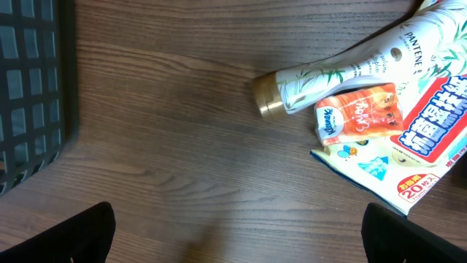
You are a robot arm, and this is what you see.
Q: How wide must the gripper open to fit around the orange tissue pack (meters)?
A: 0.049
